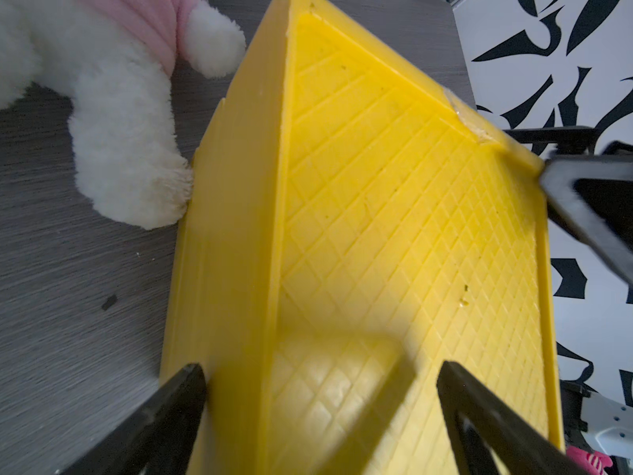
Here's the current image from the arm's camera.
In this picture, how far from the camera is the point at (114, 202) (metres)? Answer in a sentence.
The point at (114, 202) sits 0.179 metres from the camera.
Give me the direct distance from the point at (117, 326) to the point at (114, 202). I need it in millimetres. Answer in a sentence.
The distance separating the point at (117, 326) and the point at (114, 202) is roughly 109 millimetres.
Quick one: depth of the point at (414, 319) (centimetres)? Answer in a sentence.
From the lens, the point at (414, 319) is about 10.7 centimetres away.
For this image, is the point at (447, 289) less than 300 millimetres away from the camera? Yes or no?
Yes
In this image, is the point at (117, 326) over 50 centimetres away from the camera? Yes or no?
No
